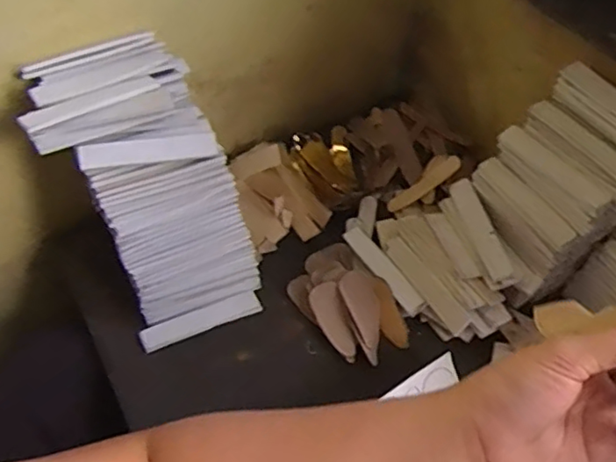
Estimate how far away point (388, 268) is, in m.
0.553
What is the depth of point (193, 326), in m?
0.535
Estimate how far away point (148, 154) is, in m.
0.480
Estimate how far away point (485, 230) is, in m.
0.534
